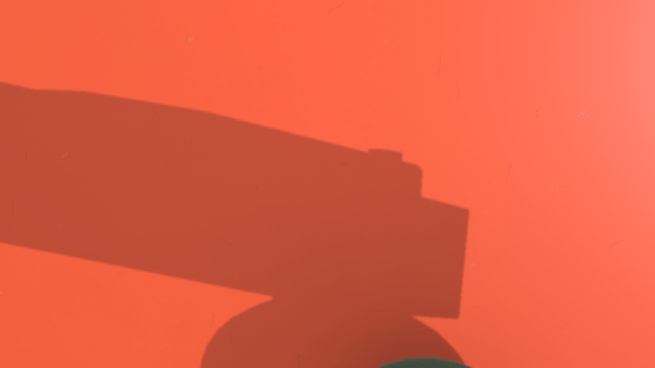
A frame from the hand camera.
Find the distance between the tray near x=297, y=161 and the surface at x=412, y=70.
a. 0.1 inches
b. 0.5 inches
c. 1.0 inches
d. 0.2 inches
c. 1.0 inches
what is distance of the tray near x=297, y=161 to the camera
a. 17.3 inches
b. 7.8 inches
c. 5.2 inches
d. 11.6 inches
c. 5.2 inches
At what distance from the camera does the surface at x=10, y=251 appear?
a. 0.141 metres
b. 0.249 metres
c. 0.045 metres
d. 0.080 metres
a. 0.141 metres
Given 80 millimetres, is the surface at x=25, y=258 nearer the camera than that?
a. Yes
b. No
b. No
